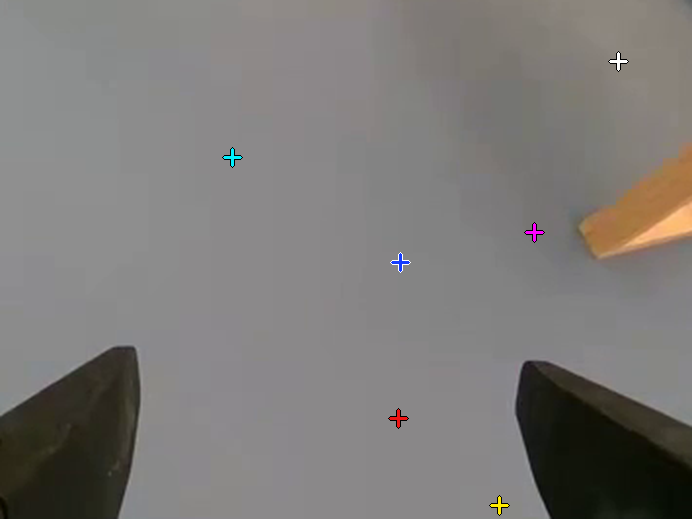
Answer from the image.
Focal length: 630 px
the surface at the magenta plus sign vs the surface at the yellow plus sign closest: The surface at the yellow plus sign
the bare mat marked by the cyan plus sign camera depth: 27.5 centimetres
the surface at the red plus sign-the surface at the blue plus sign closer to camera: The surface at the red plus sign
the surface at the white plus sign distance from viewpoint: 44.8 centimetres
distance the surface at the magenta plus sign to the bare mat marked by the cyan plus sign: 15.8 centimetres
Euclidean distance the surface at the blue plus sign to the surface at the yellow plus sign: 10.7 centimetres
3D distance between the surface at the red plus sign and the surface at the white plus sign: 32.5 centimetres
